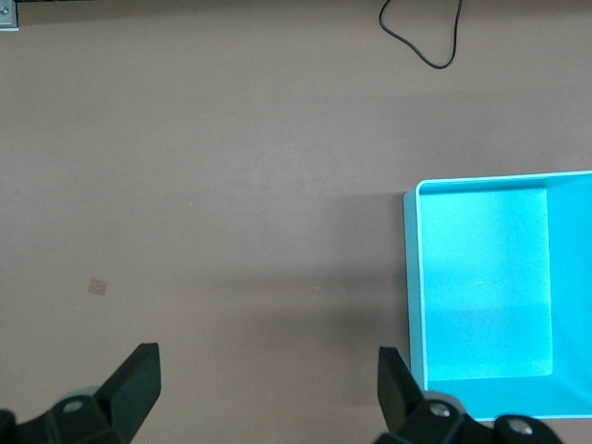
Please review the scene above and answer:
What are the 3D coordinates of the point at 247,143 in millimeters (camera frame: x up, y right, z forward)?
(124, -76, 586)

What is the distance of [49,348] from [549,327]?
0.799 meters

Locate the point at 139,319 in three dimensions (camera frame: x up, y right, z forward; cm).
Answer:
(-15.6, -25.2, 59.7)

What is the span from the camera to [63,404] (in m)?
0.106

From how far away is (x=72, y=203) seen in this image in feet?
1.957

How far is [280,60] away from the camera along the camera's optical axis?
1.907ft

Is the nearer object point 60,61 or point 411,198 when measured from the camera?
point 411,198

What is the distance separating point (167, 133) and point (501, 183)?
511mm

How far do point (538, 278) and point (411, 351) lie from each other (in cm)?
22.9

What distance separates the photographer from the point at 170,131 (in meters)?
0.589

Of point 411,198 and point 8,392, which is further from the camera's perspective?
point 8,392

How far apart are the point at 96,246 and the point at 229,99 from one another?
31.7cm

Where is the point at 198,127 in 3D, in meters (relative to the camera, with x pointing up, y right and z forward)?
(0.149, -0.154, 0.588)

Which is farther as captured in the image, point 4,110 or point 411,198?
point 4,110

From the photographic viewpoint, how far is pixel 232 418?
1.955 feet

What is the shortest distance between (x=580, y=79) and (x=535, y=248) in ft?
0.888

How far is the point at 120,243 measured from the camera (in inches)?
23.44

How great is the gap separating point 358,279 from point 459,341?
0.610 ft

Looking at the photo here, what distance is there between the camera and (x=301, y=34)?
1.901 feet

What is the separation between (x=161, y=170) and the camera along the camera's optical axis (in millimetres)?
591

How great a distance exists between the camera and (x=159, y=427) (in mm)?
600
